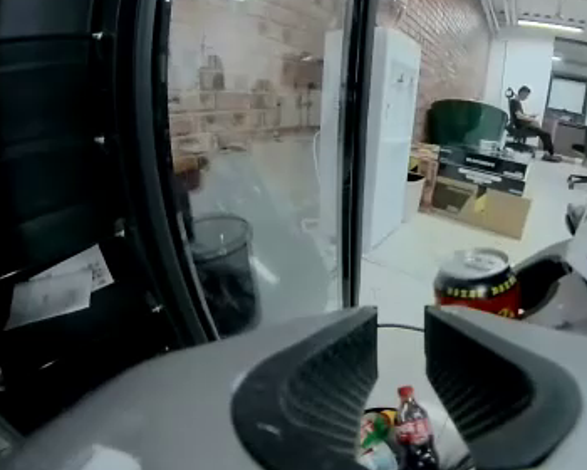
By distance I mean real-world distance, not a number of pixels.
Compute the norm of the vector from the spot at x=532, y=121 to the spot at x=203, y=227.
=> 422.5 centimetres
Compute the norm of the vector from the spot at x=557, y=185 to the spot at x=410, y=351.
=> 239.9 centimetres
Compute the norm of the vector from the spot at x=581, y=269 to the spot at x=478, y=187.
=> 121.9 centimetres
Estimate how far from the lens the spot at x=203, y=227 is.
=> 37.2 centimetres
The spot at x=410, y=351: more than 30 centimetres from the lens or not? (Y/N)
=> Y
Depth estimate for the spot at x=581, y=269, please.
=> 5.9 centimetres
